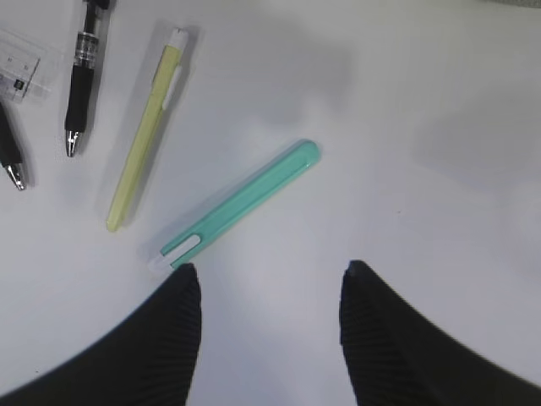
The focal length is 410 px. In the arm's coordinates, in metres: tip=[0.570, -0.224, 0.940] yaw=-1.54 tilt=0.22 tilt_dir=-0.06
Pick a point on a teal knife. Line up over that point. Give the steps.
Teal knife: pixel (241, 204)
Spot straight below the gripper: (259, 181)
Offset right in the picture ≈ -0.011 m
Offset up in the picture ≈ -0.015 m
Picture right, in the arm's axes = (cos(yaw), sin(yaw)) = (cos(-1.54), sin(-1.54)) = (0.031, -1.000)
Picture up, in the arm's axes = (-sin(yaw), cos(yaw)) = (1.000, 0.031)
Move = offset right × picture right + offset up × picture up = -0.011 × (0.031, -1.000) + (-0.015) × (1.000, 0.031) = (-0.015, 0.011) m
New position = tip + move = (0.570, -0.224) + (-0.015, 0.011) = (0.555, -0.213) m
Length of the move = √((-0.015)² + 0.011²) = 0.019 m
Lined up to begin with (within 0.02 m)? 0.019 < 0.02, so yes
